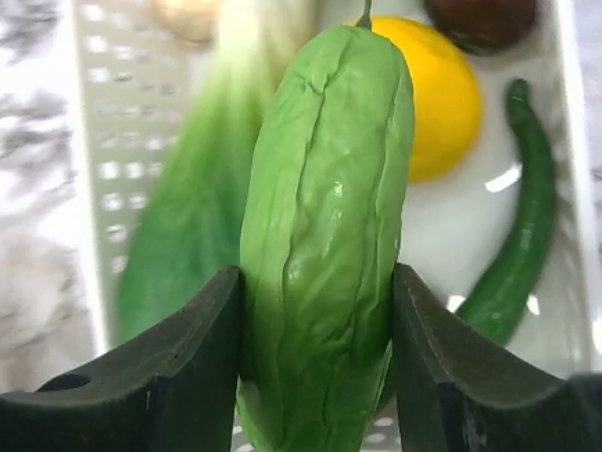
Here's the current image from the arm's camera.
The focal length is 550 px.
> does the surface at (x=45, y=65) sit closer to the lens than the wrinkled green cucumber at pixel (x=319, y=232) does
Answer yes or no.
no
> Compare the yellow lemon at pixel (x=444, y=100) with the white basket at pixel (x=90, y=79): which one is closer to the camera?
The yellow lemon is the nearer one.
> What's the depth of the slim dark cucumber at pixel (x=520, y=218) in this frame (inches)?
It's roughly 9.0 in from the lens.
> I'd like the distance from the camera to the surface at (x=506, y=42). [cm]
That's 21.7 cm.
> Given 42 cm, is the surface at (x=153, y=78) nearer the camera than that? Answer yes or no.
yes
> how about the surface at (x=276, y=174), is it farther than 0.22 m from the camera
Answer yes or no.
no
